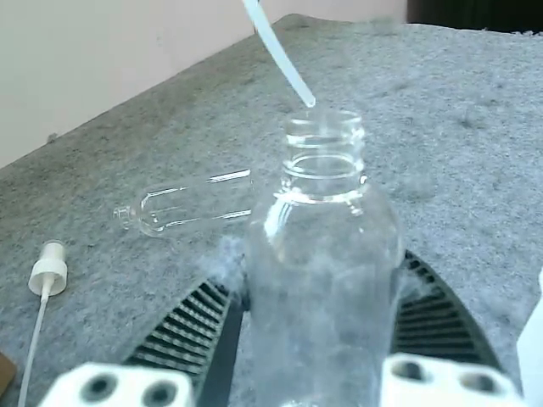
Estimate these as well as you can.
(1) How far does the camera sit from the spot at x=228, y=162? (Unit: cm) Just the number.
Solution: 36.9
(2) which is nearer, the uncapped bottle at x=182, y=207 or the spot at x=437, y=103
Solution: uncapped bottle at x=182, y=207
(3) How much greater is the camera distance to the spot at x=247, y=351 than to the spot at x=411, y=363? (Unit: cm) Just the number.
Solution: 13.7
(4) What is the depth value of the spot at x=445, y=214? (Unit: cm) Just the number.
Solution: 27.9
(5) Can you tell me which is farther away, the spot at x=538, y=96 or the spot at x=52, y=290?
Solution: spot at x=538, y=96
(6) Could you tell me how far apart the uncapped bottle at x=182, y=207 and the spot at x=247, y=351 really are? (Unit: cm) Just the number.
Solution: 15.2
